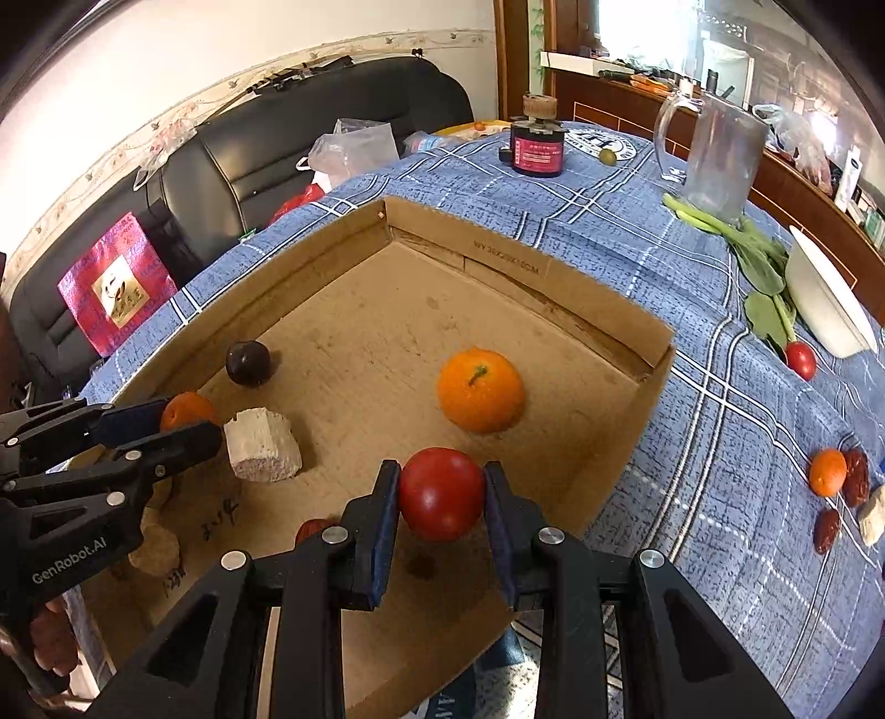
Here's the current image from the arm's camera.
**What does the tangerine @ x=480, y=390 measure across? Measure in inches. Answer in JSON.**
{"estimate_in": 1.4}

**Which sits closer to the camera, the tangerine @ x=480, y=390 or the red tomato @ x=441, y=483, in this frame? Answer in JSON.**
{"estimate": "red tomato"}

